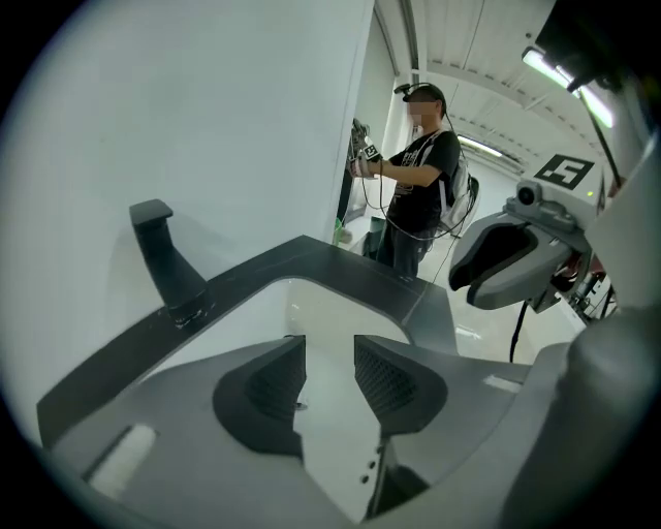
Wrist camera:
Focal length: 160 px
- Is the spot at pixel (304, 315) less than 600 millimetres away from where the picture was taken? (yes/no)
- Yes.
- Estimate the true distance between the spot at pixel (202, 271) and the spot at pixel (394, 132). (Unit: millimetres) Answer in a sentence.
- Between the spot at pixel (202, 271) and the spot at pixel (394, 132), the distance is 2522 millimetres.
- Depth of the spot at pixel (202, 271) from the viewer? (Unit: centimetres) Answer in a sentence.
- The estimated depth of the spot at pixel (202, 271) from the camera is 26.2 centimetres.
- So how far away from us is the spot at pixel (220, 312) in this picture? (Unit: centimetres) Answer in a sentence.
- The spot at pixel (220, 312) is at a depth of 22.7 centimetres.
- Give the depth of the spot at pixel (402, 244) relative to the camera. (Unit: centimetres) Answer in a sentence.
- Along the camera's viewing axis, the spot at pixel (402, 244) is 81.0 centimetres out.
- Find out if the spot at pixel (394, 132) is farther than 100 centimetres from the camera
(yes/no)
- Yes.
